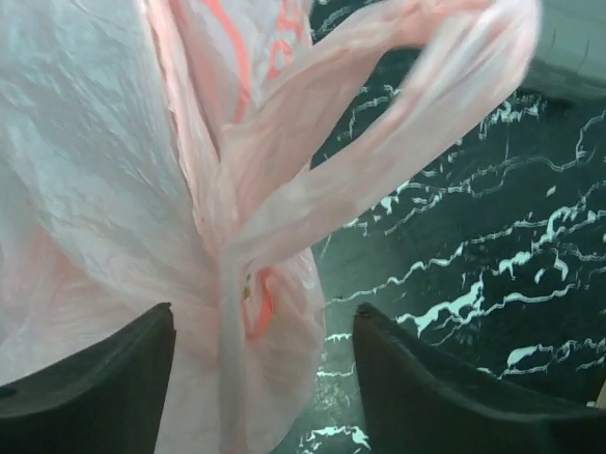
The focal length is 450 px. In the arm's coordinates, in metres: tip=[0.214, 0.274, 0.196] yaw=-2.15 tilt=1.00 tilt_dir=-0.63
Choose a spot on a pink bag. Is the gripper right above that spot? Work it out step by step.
Pink bag: pixel (159, 106)
Going straight down, the gripper lands at: (242, 310)
Gap right in the image: about -0.037 m
Gap up in the image: about 0.070 m
Image right, in the arm's axes = (cos(yaw), sin(yaw)) = (cos(-2.15), sin(-2.15)) = (-0.547, -0.837)
Image up, in the arm's axes = (-sin(yaw), cos(yaw)) = (0.837, -0.547)
Move = gap right * image right + gap up * image up = -0.037 * (-0.547, -0.837) + 0.070 * (0.837, -0.547) = (0.079, -0.007) m
Goal = tip + move = (0.214, 0.274) + (0.079, -0.007) = (0.293, 0.267) m
Length of the move = sqrt(0.079^2 + (-0.007)^2) = 0.079 m
Lined up (within 0.02 m)? 0.079 >= 0.02, so no
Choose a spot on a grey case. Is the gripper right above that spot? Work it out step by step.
Grey case: pixel (586, 46)
Going straight down, the gripper lands at: (242, 310)
Gap right in the image: about 0.244 m
Gap up in the image: about 0.187 m
Image right, in the arm's axes = (cos(yaw), sin(yaw)) = (cos(-2.15), sin(-2.15)) = (-0.547, -0.837)
Image up, in the arm's axes = (-sin(yaw), cos(yaw)) = (0.837, -0.547)
Move = gap right * image right + gap up * image up = 0.244 * (-0.547, -0.837) + 0.187 * (0.837, -0.547) = (0.023, -0.307) m
Goal = tip + move = (0.214, 0.274) + (0.023, -0.307) = (0.237, -0.033) m
Length of the move = sqrt(0.023^2 + (-0.307)^2) = 0.308 m
Lined up (within 0.02 m)? 0.308 >= 0.02, so no
